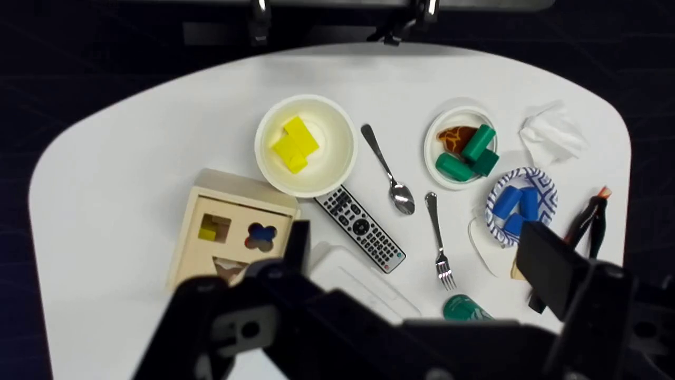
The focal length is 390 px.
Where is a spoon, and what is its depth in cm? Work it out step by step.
Pixel: (399, 193)
Endpoints: (363, 125), (410, 214)
Size in pixels = √((410 − 363)² + (214 − 125)²) = 101 px
True size ≈ 17.6 cm
Depth = focal length × true size ÷ size in pixels = 390 × 17.6 ÷ 101 = 68.0 cm
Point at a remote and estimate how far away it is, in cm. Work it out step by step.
Pixel: (345, 210)
Endpoints: (351, 236), (371, 217)
Size in pixels = √((371 − 351)² + (236 − 217)²) = 28 px
True size ≈ 4.8 cm
Depth = focal length × true size ÷ size in pixels = 390 × 4.8 ÷ 28 = 66.9 cm
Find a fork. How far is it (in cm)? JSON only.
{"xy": [444, 271], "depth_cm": 72.9}
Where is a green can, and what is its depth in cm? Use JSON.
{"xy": [462, 309], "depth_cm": 71.5}
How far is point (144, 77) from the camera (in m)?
1.218
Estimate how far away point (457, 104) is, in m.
0.676
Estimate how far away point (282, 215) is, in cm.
50.5
